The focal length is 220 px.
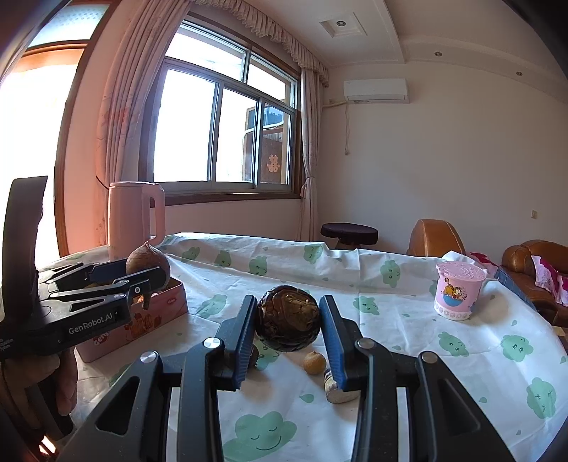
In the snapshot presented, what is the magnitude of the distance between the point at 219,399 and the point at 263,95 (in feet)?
7.45

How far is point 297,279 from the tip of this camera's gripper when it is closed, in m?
0.32

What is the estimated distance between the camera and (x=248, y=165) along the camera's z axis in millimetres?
1925

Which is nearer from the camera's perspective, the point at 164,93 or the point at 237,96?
the point at 164,93

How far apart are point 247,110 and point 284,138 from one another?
646mm

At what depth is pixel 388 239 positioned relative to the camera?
2320 mm

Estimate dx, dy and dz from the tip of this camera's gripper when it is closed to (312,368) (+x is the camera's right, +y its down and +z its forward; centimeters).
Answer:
(2.6, 9.2, 7.0)

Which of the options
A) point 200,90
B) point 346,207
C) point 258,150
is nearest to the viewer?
point 200,90

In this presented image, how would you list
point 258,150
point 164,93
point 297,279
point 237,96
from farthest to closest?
1. point 258,150
2. point 237,96
3. point 164,93
4. point 297,279

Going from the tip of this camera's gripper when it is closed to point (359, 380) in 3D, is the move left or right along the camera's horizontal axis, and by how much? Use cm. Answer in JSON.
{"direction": "right", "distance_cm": 2.4}

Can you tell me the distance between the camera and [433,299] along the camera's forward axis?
35.8 centimetres

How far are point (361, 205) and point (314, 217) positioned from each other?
22.54 inches

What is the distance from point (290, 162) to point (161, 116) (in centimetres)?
153.2

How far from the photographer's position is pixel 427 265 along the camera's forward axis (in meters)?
0.41

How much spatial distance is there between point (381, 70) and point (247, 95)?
1748mm

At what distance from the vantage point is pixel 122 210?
1.421 feet

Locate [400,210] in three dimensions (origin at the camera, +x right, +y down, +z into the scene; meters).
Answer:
(1.279, -0.388, 2.186)

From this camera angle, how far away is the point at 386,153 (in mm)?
2148

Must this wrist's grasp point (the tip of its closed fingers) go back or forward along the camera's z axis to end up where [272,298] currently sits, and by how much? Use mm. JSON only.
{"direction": "back", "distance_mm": 18}

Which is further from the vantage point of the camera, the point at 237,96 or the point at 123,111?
the point at 237,96

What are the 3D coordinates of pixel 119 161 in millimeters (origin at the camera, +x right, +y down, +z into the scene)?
(-850, -425, 810)

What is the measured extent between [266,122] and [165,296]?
7.112 ft

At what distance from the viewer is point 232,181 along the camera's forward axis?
173.5 centimetres

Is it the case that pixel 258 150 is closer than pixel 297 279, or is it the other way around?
pixel 297 279

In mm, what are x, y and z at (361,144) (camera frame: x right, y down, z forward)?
(885, -1189, 2283)

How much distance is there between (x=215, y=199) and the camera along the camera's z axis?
1544mm

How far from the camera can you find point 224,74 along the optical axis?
1.34 m
